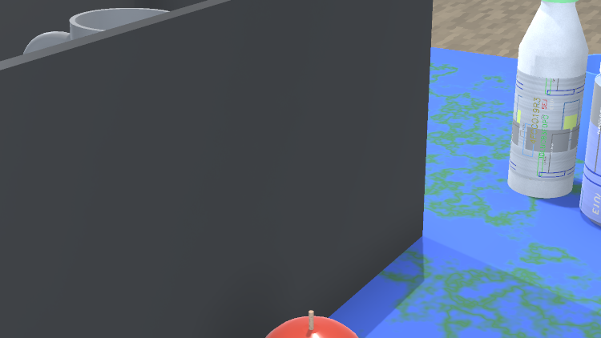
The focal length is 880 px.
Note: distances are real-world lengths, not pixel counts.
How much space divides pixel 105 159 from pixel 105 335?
3.17 inches

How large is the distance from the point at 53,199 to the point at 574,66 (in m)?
0.46

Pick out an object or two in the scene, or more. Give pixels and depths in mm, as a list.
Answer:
- bottle (549, 94): 684 mm

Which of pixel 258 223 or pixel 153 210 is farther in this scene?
pixel 258 223

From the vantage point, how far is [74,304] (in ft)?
1.21

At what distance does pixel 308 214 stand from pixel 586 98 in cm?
36.6

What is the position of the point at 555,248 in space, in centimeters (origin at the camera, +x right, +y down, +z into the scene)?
(18.7, 5.8, 63.9)

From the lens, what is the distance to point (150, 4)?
72.6cm

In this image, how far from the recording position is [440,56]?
1.10 m

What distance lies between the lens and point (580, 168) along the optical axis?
0.77 meters

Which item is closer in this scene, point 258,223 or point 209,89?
point 209,89

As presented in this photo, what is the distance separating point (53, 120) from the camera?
0.34m

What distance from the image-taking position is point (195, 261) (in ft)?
1.42

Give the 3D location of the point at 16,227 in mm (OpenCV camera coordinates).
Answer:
(-107, 22, 334)

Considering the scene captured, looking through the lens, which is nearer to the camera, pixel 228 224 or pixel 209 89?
pixel 209 89

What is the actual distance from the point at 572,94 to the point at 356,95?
237mm

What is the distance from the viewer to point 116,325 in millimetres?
393

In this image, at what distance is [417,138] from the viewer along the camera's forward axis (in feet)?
2.03
